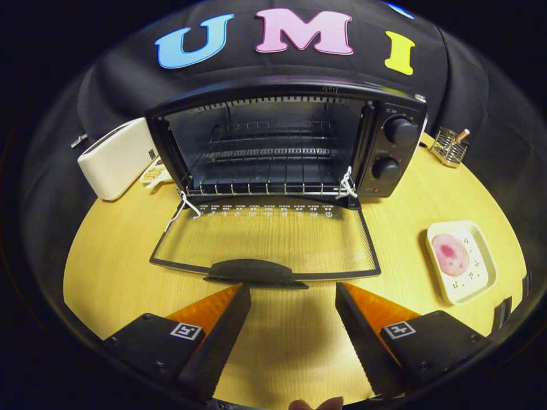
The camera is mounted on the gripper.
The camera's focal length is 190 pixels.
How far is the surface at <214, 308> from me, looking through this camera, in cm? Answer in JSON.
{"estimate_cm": 9.9}
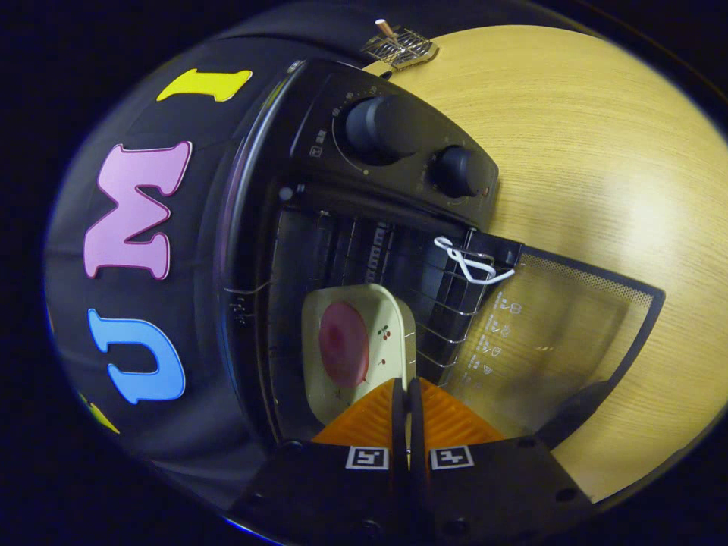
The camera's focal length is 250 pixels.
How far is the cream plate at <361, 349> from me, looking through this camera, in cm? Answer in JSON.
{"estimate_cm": 18.3}
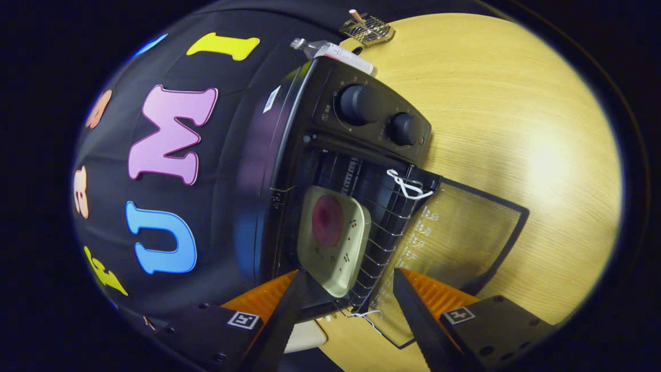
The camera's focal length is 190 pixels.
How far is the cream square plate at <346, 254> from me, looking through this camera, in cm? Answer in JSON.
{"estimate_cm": 20.6}
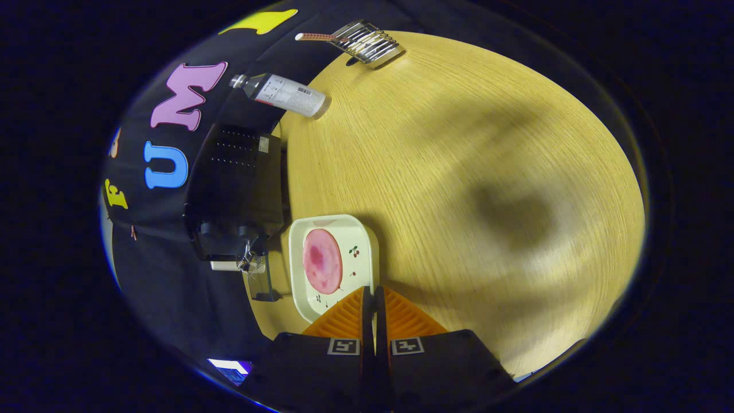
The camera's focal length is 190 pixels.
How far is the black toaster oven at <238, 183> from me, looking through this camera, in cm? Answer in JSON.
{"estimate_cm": 25.1}
